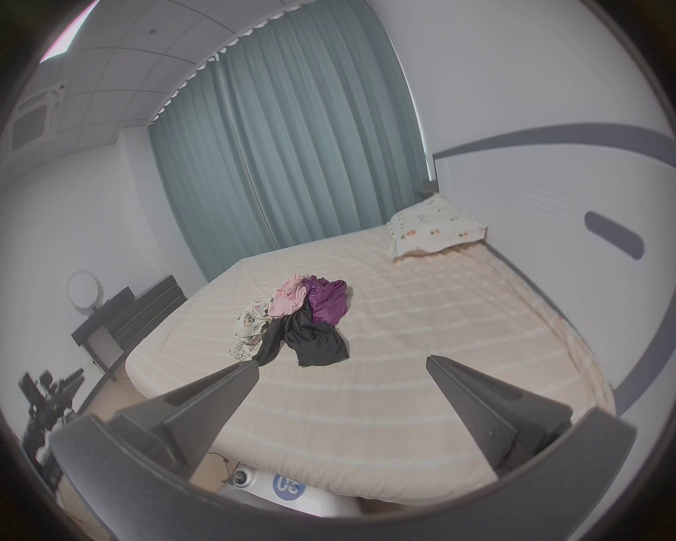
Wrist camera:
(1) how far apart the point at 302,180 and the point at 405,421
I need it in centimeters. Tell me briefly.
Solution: Estimated: 186.4cm.
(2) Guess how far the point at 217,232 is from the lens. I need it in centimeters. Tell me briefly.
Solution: Close to 217.1cm.
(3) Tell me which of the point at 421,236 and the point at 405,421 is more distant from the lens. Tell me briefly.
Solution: The point at 421,236, by depth.
